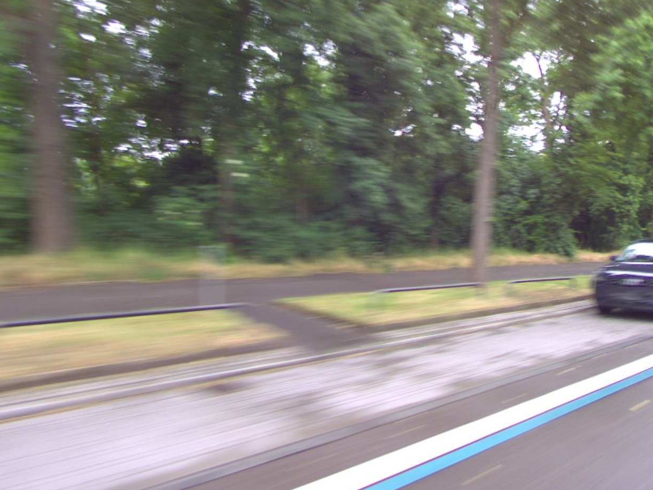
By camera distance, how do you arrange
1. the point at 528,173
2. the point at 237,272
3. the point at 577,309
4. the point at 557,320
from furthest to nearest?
the point at 528,173 → the point at 237,272 → the point at 577,309 → the point at 557,320

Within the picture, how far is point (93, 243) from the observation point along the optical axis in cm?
1303

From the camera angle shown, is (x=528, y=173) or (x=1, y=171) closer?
(x=1, y=171)

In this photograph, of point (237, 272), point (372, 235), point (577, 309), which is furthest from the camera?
point (372, 235)

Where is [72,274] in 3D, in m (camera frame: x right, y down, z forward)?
(-5.05, 0.56, 10.58)

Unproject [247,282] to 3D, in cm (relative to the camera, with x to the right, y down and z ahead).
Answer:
(-175, 80, 1175)

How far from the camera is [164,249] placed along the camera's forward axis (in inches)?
561

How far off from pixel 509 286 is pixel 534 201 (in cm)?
1641

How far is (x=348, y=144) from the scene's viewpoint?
15.4 m

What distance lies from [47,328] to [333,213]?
10663mm

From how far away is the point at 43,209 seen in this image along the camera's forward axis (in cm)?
1126

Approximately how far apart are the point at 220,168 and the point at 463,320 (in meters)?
7.22

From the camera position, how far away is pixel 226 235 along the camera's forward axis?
14.4 metres

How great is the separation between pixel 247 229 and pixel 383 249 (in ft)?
18.4

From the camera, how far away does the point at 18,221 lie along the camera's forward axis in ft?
45.1

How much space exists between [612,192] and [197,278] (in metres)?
24.8

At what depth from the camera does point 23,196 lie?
1382 centimetres

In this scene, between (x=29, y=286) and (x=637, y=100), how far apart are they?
20330mm

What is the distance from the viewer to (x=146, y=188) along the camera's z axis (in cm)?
2166

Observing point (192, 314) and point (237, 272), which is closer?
point (192, 314)

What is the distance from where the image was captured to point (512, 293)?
35.3 ft

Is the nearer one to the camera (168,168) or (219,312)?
(219,312)

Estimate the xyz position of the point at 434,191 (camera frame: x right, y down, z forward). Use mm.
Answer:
(4232, -2001, 20521)
